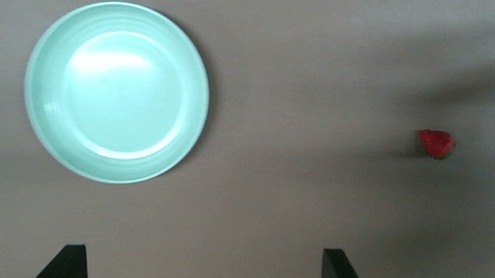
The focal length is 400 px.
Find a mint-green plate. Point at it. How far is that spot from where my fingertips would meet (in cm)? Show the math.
Where the fingertips would meet: at (205, 270), depth: about 16.4 cm
Mint-green plate: at (118, 83), depth: about 45.1 cm
Ahead = object depth - fingertip depth = 45.1 - 16.4 = 28.7 cm
Right of the fingertips: about -11.6 cm
Down from the fingertips: about -10.3 cm
Total distance = sqrt(ahead^2 + right^2 + down^2) = sqrt(28.7^2 + (-11.6)^2 + (-10.3)^2) = 32.6 cm
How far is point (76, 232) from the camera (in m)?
0.48
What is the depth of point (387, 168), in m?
0.47
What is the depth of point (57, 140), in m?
0.45
